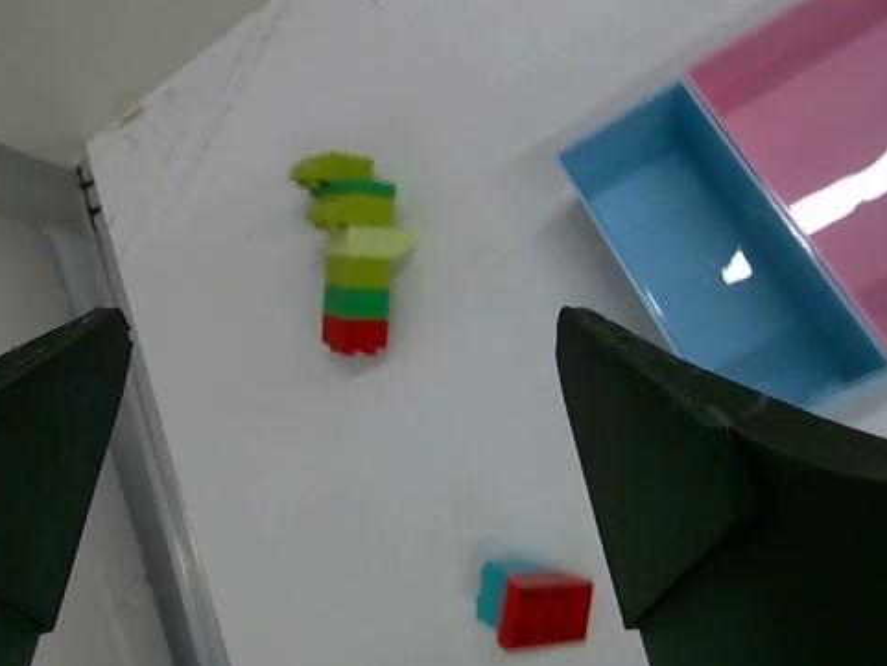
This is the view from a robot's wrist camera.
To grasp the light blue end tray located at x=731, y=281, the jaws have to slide right.
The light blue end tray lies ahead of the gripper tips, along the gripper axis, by 14.9 cm.
